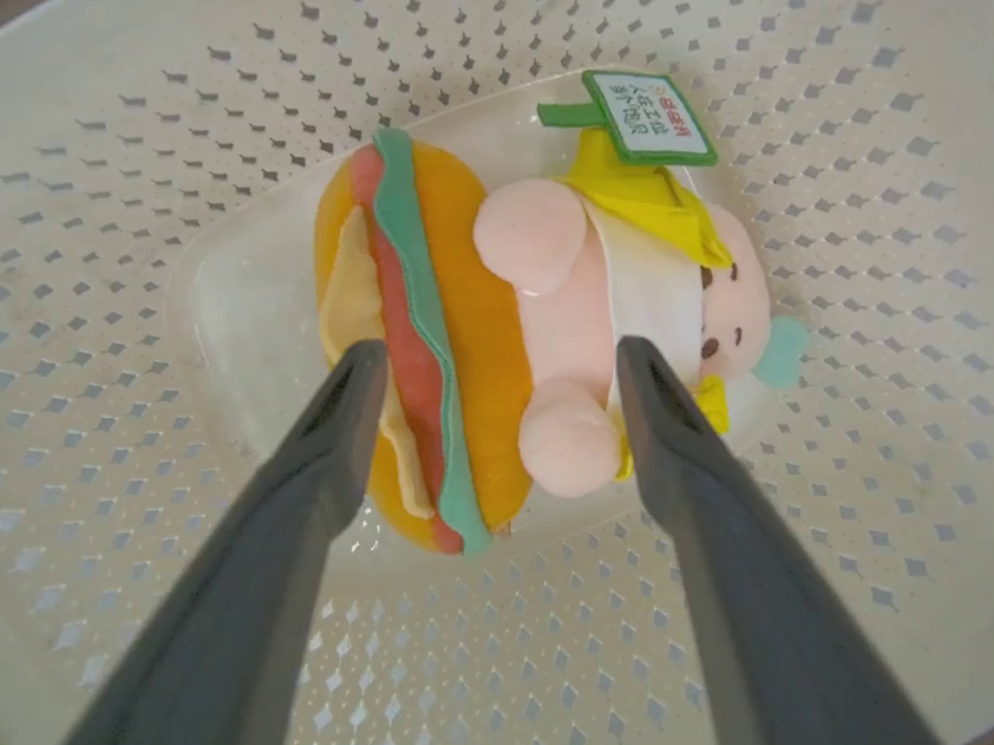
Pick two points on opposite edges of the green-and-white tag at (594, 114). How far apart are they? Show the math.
Actual size: about 5.9 cm
Endpoints: (537, 110), (700, 123)
Size in the image = sqrt((700 - 537)^2 + (123 - 110)^2) = 164 px
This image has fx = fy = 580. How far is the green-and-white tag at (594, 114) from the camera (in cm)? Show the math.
Distance = focal length * actual size / size in the image = 580 * 5.9 / 164 = 20.9 cm
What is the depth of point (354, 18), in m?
0.155
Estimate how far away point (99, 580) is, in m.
0.186
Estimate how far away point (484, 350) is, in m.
0.178
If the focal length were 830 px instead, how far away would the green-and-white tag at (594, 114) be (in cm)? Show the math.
Distance = focal length * actual size / size in the image = 830 * 5.9 / 164 = 29.9 cm
